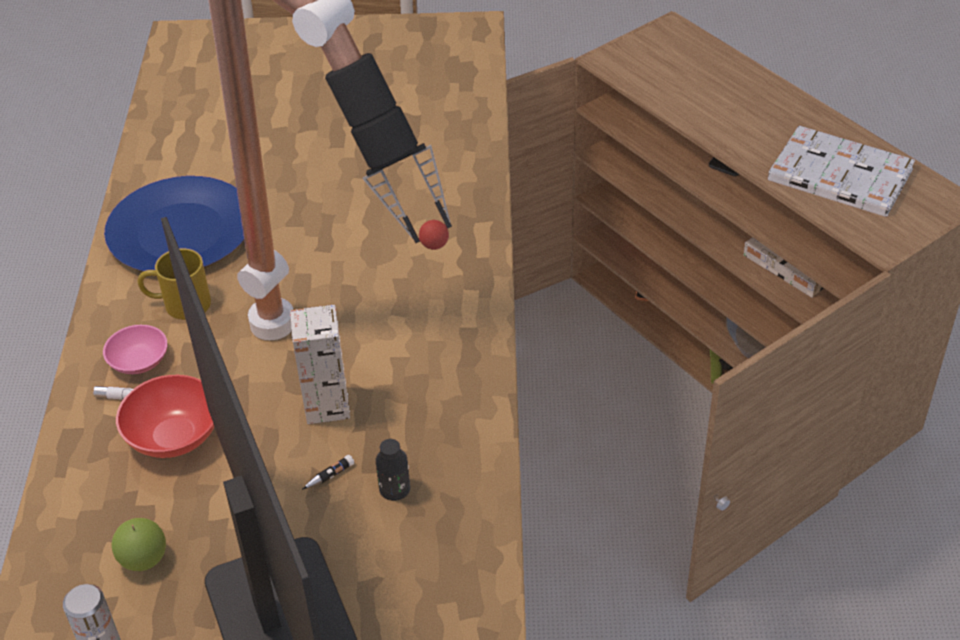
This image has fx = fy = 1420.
Now find how far the ball @ (433, 234) is from the plate @ (188, 213). (in m) Roughly is fine. Answer: Around 0.8 m, point to point.
Is the ball @ (433, 234) or is the plate @ (188, 213) the farther one from the camera? Answer: The plate.
Does the camera see the marker @ (331, 471) from a shorter distance than the spot at pixel (654, 638)? Answer: Yes
The box @ (320, 364) is how far from the camera in m? Roughly is fine. Answer: 2.1 m.
What's the depth of the spot at pixel (261, 635) in this frame in m? Roughly is fine. Answer: Around 2.0 m.
How far back from the lens is the spot at pixel (356, 35) in m? Roughly is fine. Answer: 3.0 m.
The spot at pixel (574, 71) further away than the spot at pixel (203, 261)? Answer: Yes
How far does the spot at pixel (537, 53) lie from the point of view of this shot in m? Roughly is fine. Answer: Around 4.3 m.
